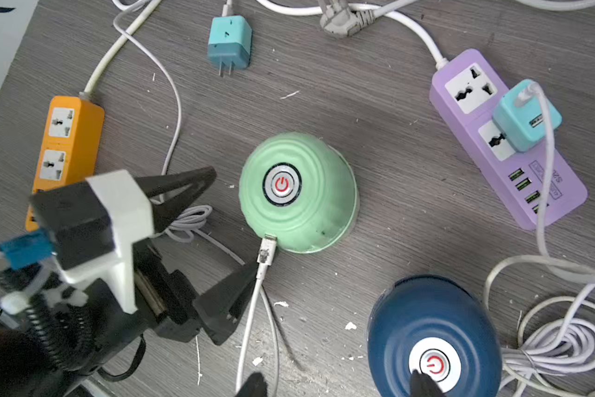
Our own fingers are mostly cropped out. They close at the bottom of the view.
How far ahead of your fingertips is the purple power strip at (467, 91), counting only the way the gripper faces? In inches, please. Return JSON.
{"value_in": 9.3}
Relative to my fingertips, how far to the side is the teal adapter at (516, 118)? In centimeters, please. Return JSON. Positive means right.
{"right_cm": 12.4}
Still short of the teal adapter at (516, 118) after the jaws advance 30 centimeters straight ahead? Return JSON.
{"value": false}
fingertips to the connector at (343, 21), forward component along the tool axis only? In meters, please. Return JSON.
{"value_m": 0.306}
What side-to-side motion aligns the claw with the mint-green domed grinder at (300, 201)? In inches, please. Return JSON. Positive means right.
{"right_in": -1.3}
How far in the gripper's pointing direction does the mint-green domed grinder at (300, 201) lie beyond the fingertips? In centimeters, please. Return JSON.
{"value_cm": 13.2}
